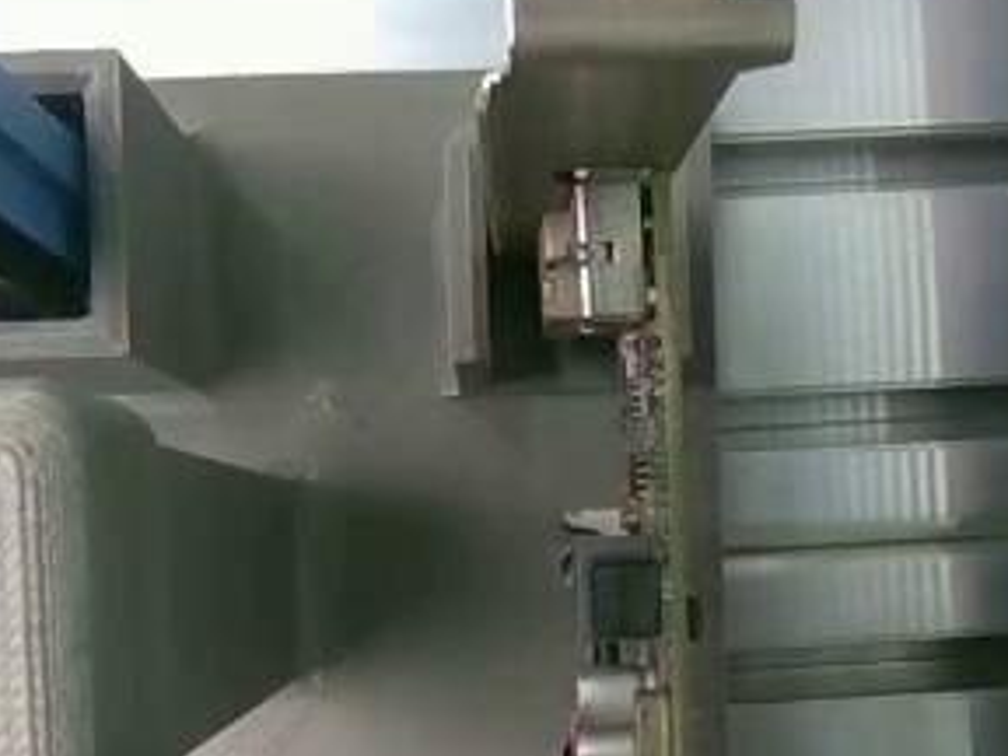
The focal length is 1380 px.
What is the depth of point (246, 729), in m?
0.213
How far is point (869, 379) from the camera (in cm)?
21.8
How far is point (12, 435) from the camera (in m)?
0.071
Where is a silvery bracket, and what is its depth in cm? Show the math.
Position in the image: (593, 71)
Edges: (509, 54), (789, 54)
Apparent size = 789 − 509 = 280 px
Physical size ≈ 1.9 cm
Depth = focal length × physical size ÷ apparent size = 1380 × 1.9 ÷ 280 = 9.4 cm
